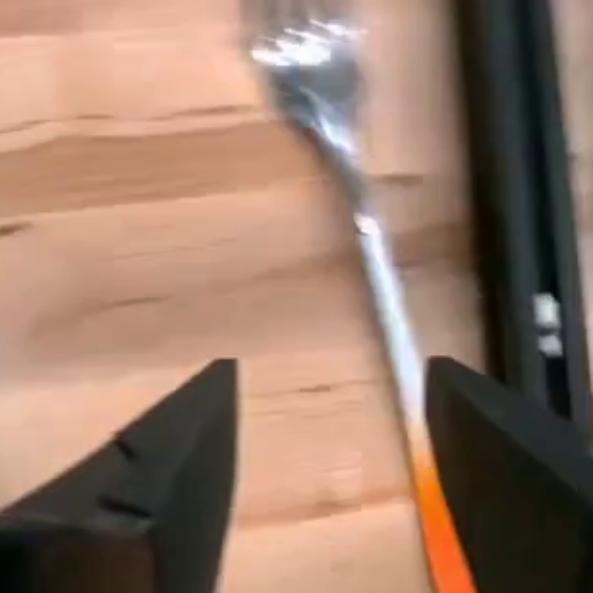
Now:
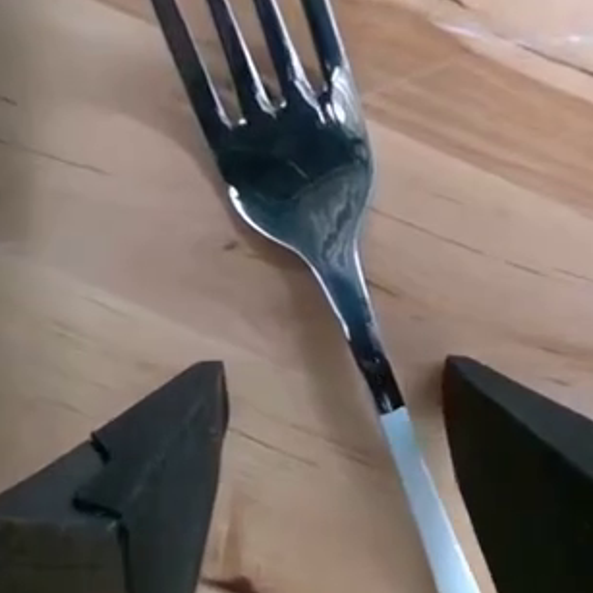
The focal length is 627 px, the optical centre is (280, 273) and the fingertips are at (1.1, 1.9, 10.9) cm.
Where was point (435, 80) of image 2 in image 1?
[107, 166]
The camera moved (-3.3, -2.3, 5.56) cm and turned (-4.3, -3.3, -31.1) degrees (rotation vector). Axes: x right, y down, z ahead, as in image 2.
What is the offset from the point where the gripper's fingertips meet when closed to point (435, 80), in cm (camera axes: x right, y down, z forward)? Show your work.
Same point in image 1: (107, 166)
Lens distortion: small
With the camera's turn undone = (107, 166) rotated by (4.3, 3.3, 31.1) degrees = (233, 55)
Disparity in x = 233 − 435 = -202 px
Pixels from centre = 233 − 280 = -47 px
Depth = (focal length × move right − pixels from centre × move ahead) ÷ disparity = (627 × (-3.3) − (-47) × 5.56) ÷ (-202) = (-2069.1 − (-261.32)) ÷ (-202) = -1807.78 ÷ (-202) = 8.9 cm
Right of the camera = (x − centre x) × depth ÷ focal length = (435 − 280) × 8.9 ÷ 627 = 2.2 cm
Down from the camera = (y − centre y) × depth ÷ focal length = (80 − 273) × 8.9 ÷ 627 = -2.7 cm
Offset = (right, down, depth) − fingertips = (2.2, -2.7, 8.9) − (1.1, 1.9, 10.9) = (1.1, -4.6, -2.0) cm
Between the fingers? no
